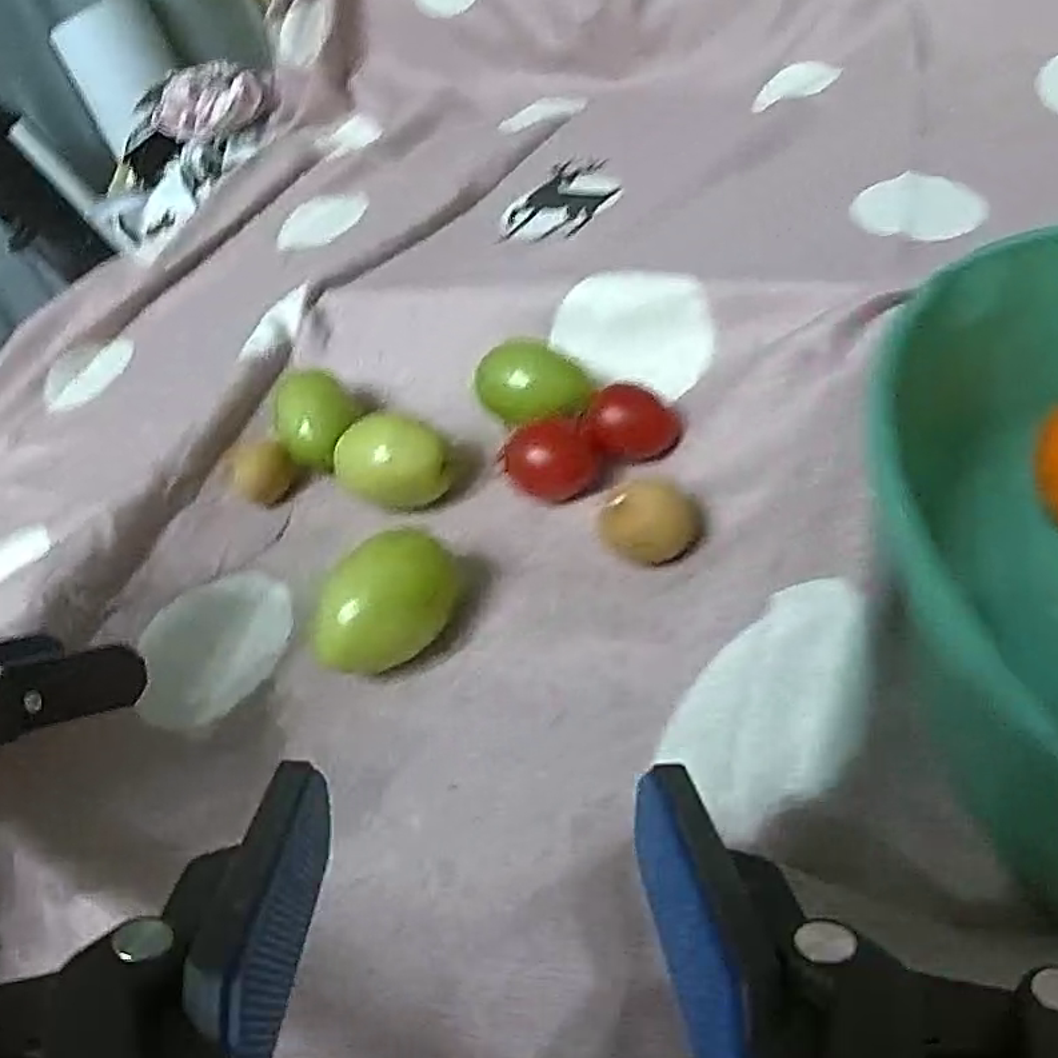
Physically, between the tan round fruit at (650, 522) and the green fruit at (390, 594), the wider object is the green fruit.
Left/right direction to push the green fruit at (390, 594) to the tan round fruit at (650, 522): right.
